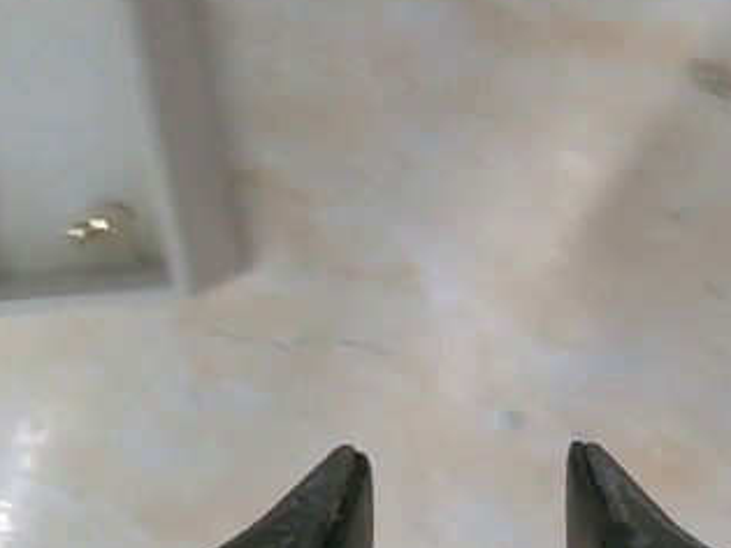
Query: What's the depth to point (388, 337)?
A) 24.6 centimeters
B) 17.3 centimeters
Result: A)
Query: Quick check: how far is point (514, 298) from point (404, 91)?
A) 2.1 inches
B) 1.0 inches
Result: A)
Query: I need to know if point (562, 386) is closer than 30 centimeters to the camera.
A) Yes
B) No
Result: A)
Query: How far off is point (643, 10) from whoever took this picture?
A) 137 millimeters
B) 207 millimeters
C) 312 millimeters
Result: B)
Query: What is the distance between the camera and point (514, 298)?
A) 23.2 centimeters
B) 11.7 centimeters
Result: A)
